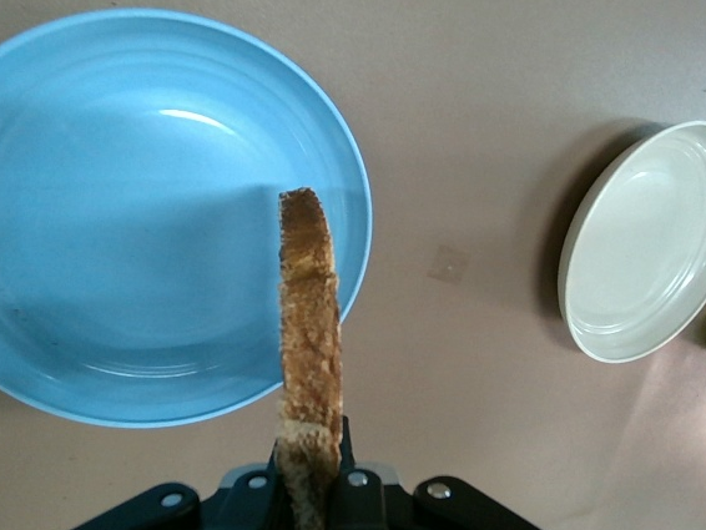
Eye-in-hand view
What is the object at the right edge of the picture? It is a shallow white dish.
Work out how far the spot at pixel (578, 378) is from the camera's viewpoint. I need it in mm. about 442 mm
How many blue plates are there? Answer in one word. One
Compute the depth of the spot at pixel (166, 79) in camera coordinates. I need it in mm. about 214 mm
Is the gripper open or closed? Closed on a piece of toast
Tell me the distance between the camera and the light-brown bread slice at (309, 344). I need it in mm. about 112 mm
